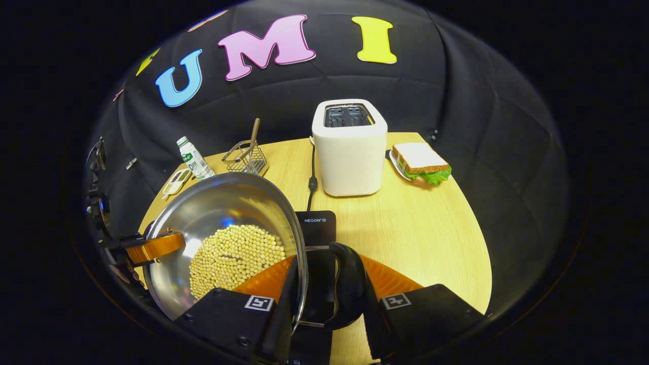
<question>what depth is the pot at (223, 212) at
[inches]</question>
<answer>The camera is 8.2 in from the pot at (223, 212).</answer>
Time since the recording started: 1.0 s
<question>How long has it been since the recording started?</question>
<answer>It has been 1.0 s since the recording started.</answer>
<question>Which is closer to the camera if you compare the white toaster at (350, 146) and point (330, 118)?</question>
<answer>The white toaster at (350, 146) is in front.</answer>
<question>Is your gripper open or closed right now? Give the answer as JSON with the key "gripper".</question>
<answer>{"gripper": "closed"}</answer>
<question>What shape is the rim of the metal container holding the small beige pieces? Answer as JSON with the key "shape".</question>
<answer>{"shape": "round"}</answer>
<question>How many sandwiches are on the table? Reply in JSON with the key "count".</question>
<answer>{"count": 1}</answer>
